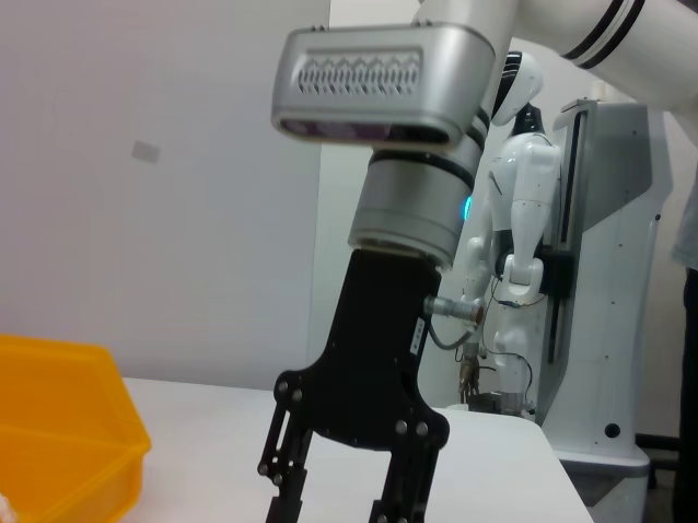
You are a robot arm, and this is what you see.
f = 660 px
Which one is closer to the lens, the spot at pixel 667,409 or the spot at pixel 100,385, in this image?
The spot at pixel 100,385
Judging from the image, how far is the spot at pixel 283,350 from the spot at pixel 509,411?
About 1.16 m
What is the depth value of the spot at pixel 156,421?
About 0.64 m
what is distance between the spot at pixel 571,134 and the spot at pixel 667,409
About 1.51 m
